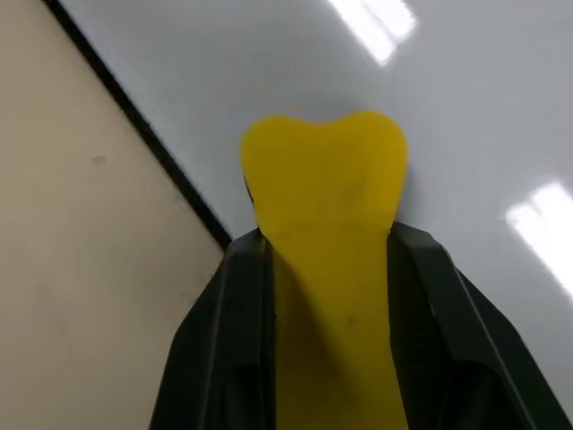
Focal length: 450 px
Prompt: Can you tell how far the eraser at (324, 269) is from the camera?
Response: 8.9 centimeters

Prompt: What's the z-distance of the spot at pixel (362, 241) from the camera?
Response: 9.0 centimeters

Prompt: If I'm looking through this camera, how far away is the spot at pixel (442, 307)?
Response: 6.8 centimeters

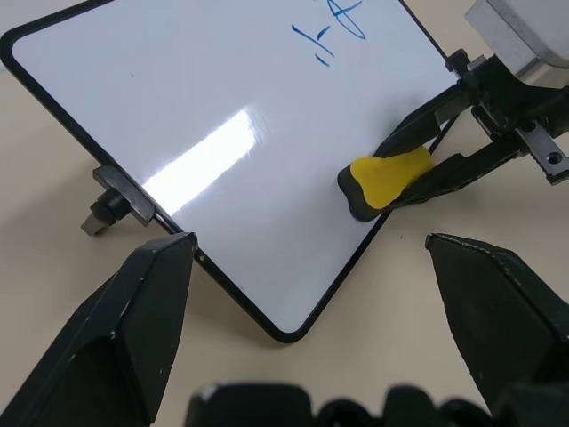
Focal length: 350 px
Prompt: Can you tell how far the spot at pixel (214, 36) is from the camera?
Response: 19.2 centimeters

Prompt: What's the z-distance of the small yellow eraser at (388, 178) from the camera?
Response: 21.4 centimeters

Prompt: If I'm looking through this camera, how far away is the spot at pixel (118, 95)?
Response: 15.8 centimeters

